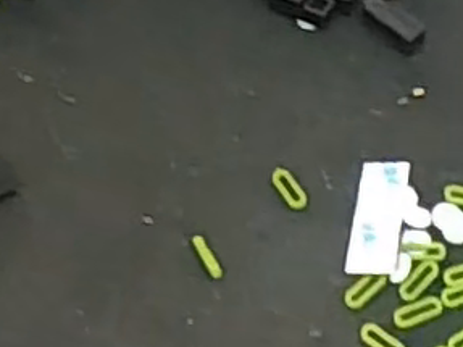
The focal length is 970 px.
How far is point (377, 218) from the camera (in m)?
0.390
